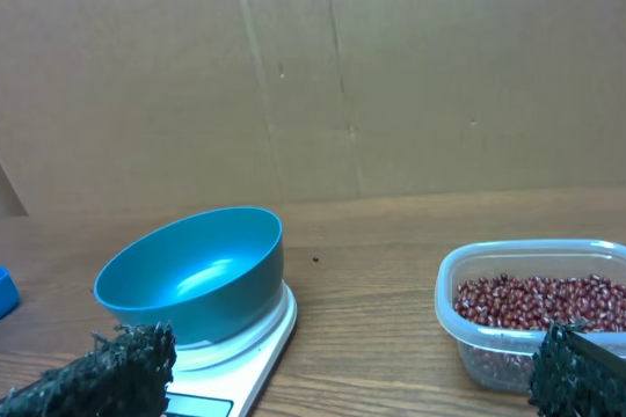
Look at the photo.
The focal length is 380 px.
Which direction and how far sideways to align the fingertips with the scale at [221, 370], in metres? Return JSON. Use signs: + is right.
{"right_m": -0.116}

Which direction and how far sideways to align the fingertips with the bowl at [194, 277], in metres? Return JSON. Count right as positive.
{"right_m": -0.182}

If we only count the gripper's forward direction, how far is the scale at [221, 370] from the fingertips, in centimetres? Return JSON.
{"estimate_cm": 15.5}

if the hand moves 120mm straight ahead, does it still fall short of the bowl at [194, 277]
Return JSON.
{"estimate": true}

